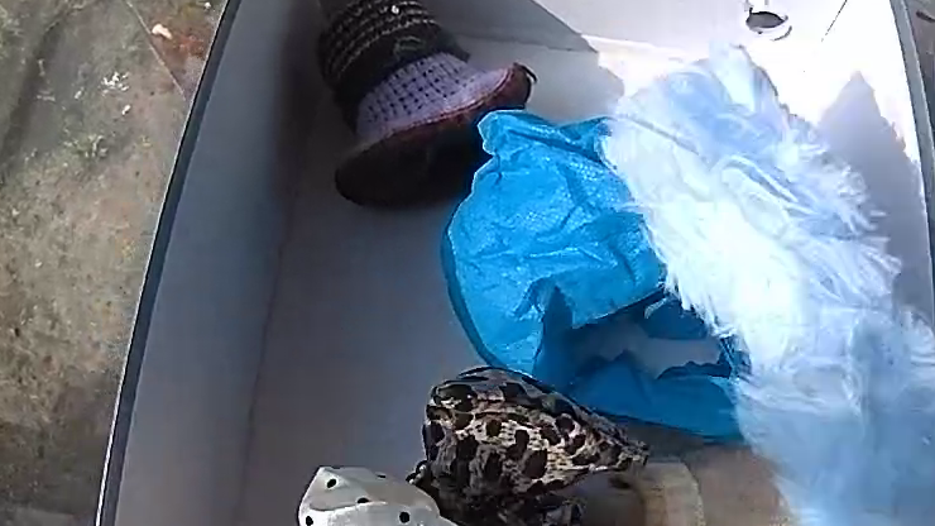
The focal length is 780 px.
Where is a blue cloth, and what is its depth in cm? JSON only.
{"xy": [552, 273], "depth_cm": 21.9}
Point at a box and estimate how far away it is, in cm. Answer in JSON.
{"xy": [300, 330], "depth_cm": 27.3}
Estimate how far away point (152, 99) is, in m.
1.05
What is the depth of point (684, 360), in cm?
24.4
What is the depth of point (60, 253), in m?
1.01
